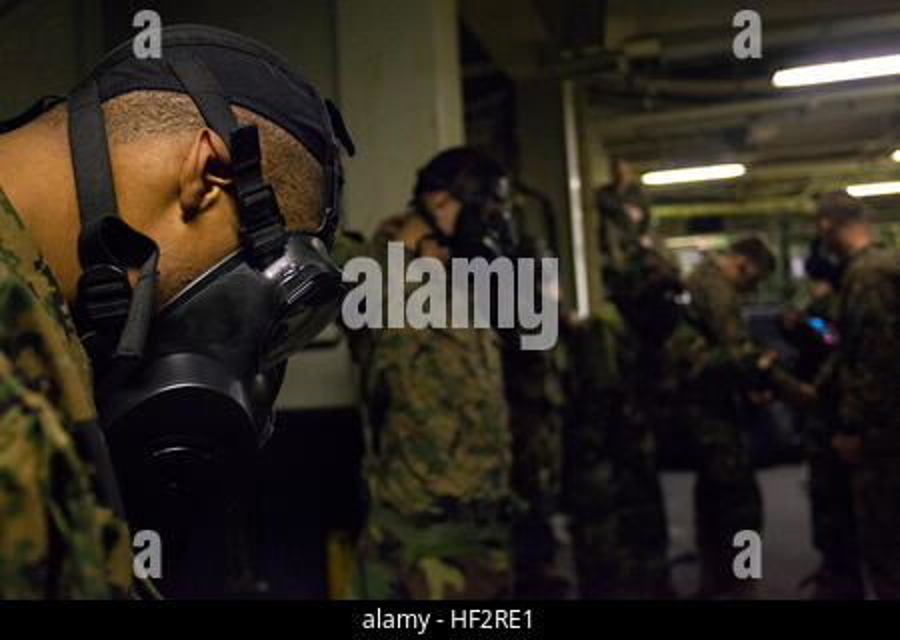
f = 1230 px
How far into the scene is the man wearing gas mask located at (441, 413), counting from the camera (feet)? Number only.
9.6
